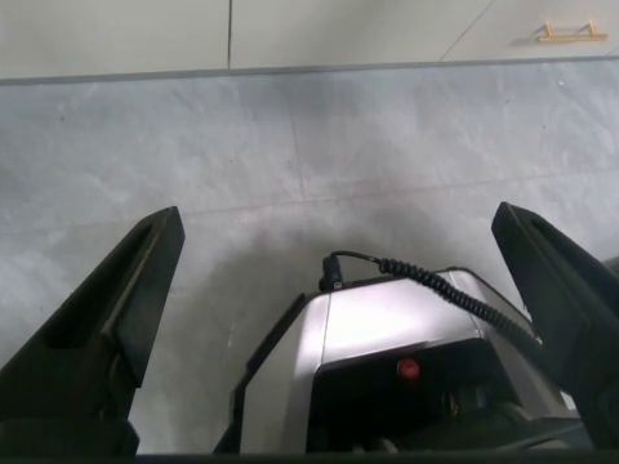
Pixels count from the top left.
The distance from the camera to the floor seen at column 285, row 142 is 0.831 m.
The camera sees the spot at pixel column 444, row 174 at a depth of 0.898 m.
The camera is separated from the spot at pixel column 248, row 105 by 0.826 m.
